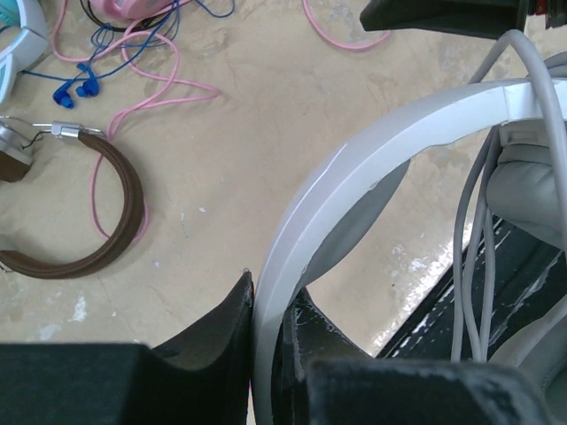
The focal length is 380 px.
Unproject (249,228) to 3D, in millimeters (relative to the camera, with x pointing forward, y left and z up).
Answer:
(399, 35, -17)

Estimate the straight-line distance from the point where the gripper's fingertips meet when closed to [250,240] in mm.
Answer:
251

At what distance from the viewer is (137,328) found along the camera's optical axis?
1.248ft

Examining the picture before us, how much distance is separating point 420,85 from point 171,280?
1.138 feet

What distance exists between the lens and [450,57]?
436 mm

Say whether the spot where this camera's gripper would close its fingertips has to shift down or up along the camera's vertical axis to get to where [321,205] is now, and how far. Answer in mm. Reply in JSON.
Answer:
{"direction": "up", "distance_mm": 28}

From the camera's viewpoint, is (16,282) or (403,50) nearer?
(16,282)

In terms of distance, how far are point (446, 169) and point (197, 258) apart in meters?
0.28

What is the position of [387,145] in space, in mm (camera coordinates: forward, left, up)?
(93, -26, 16)

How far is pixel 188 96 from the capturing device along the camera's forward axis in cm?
42.7

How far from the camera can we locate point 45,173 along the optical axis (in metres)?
0.41

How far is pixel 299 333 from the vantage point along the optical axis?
8.6 centimetres

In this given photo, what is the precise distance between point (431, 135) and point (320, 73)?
0.37 meters

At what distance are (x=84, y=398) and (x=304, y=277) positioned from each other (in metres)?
0.08

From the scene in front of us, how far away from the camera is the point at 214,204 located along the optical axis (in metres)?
0.40

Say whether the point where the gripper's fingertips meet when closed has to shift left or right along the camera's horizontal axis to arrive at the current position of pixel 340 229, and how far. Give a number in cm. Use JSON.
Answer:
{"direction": "right", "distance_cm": 2.0}

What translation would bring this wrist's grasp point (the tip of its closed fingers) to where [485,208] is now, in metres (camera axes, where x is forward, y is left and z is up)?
(0.006, -0.086, 0.028)

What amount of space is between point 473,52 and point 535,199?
39.1 centimetres

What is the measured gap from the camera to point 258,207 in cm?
40.3

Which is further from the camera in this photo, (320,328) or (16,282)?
(16,282)

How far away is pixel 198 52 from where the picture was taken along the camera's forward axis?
0.44m

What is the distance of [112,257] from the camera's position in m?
0.38

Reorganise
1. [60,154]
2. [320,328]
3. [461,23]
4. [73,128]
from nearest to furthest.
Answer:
[320,328] → [461,23] → [73,128] → [60,154]

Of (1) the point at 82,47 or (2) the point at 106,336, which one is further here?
(1) the point at 82,47

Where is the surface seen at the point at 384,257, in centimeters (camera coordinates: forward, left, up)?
(39.3, -10.6, -4.7)

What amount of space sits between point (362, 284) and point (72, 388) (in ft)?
1.23

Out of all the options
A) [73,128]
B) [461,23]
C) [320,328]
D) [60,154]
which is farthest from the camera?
[60,154]
